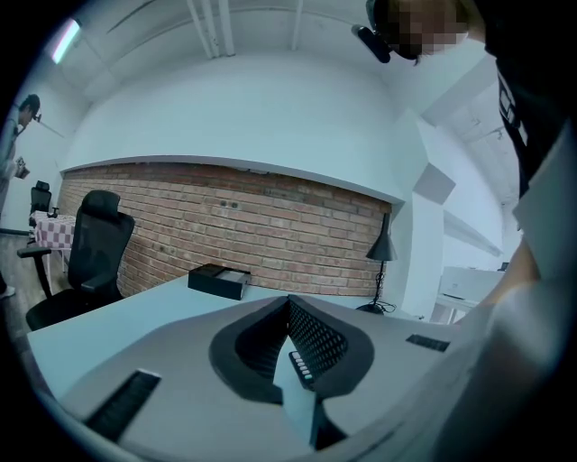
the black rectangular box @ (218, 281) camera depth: 51.0 centimeters
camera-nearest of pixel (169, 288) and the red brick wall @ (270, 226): pixel (169, 288)
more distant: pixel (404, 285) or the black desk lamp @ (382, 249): pixel (404, 285)
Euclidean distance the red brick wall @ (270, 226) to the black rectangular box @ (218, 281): 39.0 centimeters
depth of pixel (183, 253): 69.3 centimeters
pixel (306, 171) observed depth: 67.3 centimeters
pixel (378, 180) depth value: 71.4 centimeters
